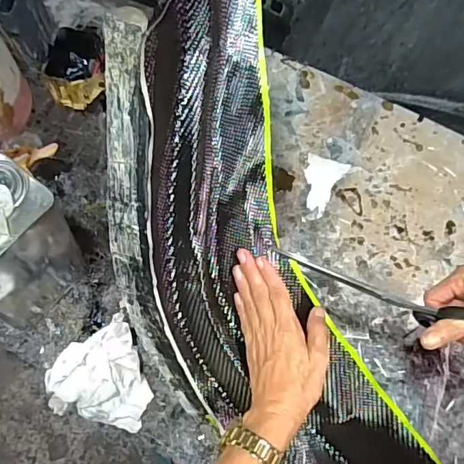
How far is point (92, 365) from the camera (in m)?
0.65
